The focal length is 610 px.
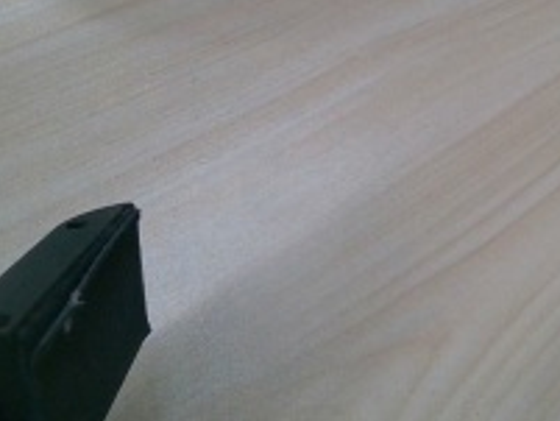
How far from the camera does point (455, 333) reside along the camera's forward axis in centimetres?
14.5

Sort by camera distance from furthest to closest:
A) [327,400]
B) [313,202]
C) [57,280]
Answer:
1. [313,202]
2. [327,400]
3. [57,280]

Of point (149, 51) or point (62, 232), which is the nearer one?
point (62, 232)

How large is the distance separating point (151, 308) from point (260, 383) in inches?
1.13

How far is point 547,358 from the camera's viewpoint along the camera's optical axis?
14.7cm

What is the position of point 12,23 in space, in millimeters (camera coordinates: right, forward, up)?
(-69, 158, 48)

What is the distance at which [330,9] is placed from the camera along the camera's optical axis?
18.4cm

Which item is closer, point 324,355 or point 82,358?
point 82,358

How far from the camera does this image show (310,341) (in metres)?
0.137

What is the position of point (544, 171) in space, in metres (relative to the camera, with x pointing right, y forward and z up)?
(0.078, 0.173, 0.011)

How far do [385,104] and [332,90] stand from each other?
16mm

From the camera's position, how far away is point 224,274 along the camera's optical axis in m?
0.140

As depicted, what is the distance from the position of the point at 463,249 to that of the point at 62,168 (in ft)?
0.333

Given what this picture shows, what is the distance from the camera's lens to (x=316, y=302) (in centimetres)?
14.2

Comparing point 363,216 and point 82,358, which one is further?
point 363,216

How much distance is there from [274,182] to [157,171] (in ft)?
0.095

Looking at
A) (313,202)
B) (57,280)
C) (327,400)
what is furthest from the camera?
(313,202)

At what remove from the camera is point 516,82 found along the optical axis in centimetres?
18.7

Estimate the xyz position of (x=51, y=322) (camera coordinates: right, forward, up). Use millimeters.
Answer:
(-26, 70, -12)

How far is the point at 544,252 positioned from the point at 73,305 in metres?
0.130

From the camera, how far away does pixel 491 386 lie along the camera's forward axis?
14.1 cm

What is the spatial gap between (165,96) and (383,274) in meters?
0.072

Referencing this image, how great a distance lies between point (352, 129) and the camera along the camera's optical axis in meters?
0.166
